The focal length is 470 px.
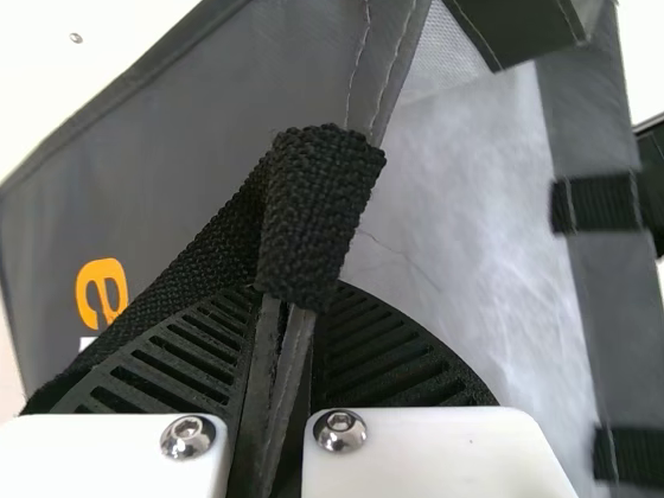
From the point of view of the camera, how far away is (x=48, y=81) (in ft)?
1.754

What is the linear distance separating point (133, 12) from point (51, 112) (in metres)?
0.148

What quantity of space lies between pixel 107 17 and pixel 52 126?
0.152 metres

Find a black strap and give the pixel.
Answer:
(318, 211)

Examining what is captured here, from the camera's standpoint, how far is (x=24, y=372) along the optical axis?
0.415 m

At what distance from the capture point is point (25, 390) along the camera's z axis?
421 millimetres

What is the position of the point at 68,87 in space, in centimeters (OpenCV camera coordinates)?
(-31.3, -19.2, 54.7)

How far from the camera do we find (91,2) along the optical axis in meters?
0.569

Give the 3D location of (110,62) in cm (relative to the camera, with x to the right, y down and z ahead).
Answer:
(-27.2, -23.0, 56.9)

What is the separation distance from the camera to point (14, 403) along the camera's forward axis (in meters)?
0.418

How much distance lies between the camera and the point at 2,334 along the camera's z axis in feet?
1.410

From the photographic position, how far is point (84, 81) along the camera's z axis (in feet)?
1.842

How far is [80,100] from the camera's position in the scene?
1.806 ft
